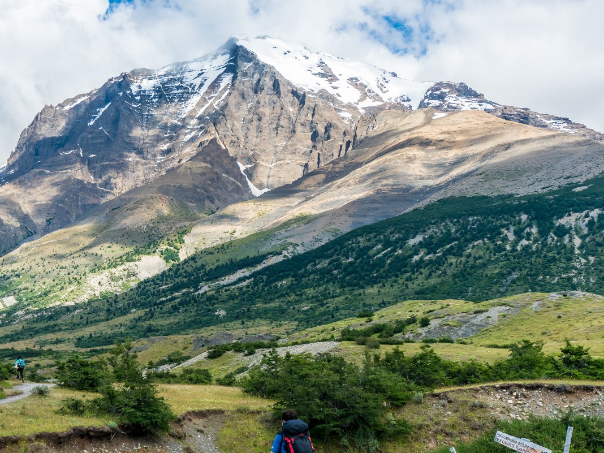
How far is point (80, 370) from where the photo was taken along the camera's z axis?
40260 mm

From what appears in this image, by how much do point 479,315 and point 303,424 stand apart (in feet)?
208

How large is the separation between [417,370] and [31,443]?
24.5 meters

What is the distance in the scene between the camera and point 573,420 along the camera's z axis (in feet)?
101

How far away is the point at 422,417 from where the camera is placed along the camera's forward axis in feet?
117

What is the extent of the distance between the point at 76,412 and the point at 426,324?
155 ft

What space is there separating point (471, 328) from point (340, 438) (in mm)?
38584

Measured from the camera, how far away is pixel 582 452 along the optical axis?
26.3 m

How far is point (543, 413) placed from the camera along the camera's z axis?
116 ft

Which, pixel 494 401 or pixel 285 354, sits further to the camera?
pixel 285 354

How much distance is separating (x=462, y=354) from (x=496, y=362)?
4.81 m

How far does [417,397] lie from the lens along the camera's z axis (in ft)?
121

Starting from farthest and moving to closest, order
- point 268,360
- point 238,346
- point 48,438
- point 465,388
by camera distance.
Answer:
1. point 238,346
2. point 268,360
3. point 465,388
4. point 48,438

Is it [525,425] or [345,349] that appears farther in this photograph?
[345,349]

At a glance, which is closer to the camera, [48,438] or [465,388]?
[48,438]

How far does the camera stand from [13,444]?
80.4 ft

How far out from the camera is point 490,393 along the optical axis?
37496 millimetres

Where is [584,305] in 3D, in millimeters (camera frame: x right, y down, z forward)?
(30000, 8698, 70924)

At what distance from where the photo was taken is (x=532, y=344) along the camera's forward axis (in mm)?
48791

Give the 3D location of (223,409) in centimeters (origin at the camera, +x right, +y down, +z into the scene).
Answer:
(-470, 1083, 3548)

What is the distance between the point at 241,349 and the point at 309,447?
180 feet

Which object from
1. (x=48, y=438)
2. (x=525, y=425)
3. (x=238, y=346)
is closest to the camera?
(x=48, y=438)

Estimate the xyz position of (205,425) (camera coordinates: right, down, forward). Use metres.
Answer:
(-5.47, 11.11, 33.35)
